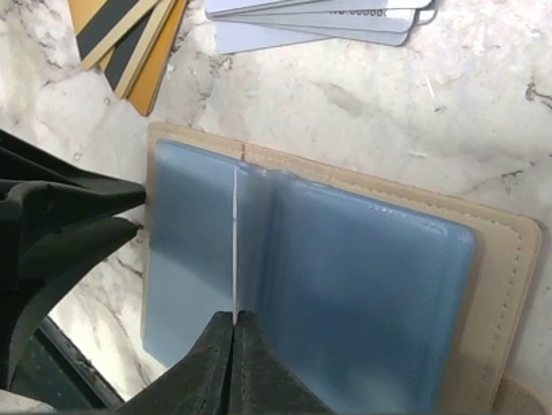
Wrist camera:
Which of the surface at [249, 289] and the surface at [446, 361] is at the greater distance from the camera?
surface at [249, 289]
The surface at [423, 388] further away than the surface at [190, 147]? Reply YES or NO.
NO
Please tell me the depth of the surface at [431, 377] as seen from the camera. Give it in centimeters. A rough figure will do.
14
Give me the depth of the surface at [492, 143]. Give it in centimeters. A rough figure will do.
13
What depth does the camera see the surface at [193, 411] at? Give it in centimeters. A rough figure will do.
8
